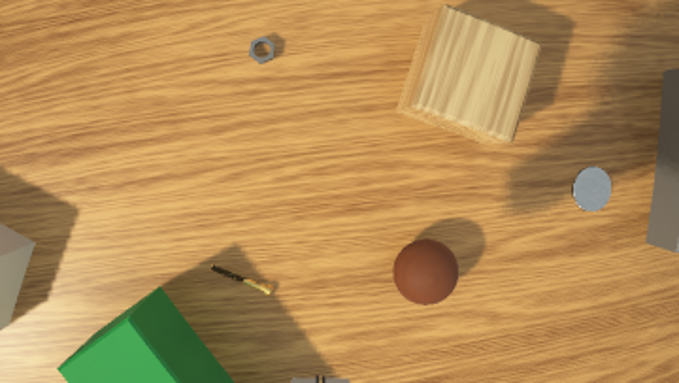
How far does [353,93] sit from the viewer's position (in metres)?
0.227

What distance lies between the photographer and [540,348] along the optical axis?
0.791ft

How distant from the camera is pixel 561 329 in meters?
0.241

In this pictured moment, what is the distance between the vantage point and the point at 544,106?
0.761 feet

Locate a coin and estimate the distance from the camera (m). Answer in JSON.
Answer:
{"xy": [591, 189], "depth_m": 0.234}

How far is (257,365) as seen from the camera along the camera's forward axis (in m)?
0.235

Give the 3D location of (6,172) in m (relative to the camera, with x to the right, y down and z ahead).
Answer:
(-0.148, -0.010, 0.222)

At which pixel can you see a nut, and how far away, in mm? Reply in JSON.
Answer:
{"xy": [259, 42], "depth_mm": 220}

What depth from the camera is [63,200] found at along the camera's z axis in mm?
224

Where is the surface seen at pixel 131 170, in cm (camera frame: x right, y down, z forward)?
(-8.7, -0.9, 22.5)

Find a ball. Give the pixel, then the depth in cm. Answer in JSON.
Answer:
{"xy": [425, 272], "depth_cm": 20.9}

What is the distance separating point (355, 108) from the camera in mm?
228

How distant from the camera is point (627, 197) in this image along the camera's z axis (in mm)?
237

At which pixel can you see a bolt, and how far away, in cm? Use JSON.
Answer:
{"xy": [244, 280], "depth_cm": 22.8}
